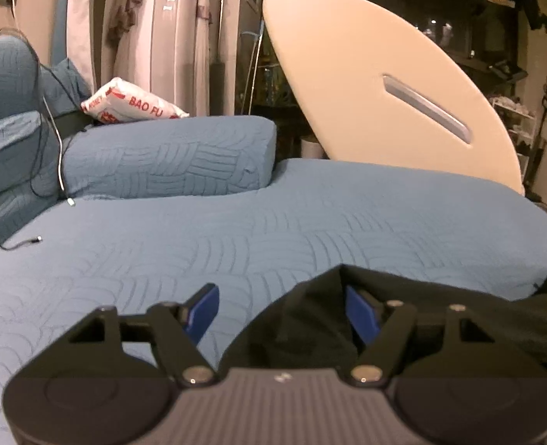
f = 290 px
What's the depth to the point at (206, 402)?
5.2cm

Distance, the point at (206, 402) to the point at (279, 390)?
1.6cm

Distance between the point at (386, 401) and the point at (268, 387) please
2.6cm

Tell me the distance from the viewpoint to the point at (268, 387).
5.8cm

Is the separation between the point at (279, 390) and the camera under 10cm? Answer yes or no.
Yes

i need the depth for the point at (324, 405)
5.1cm

Find the depth of the point at (418, 397).
4.9cm

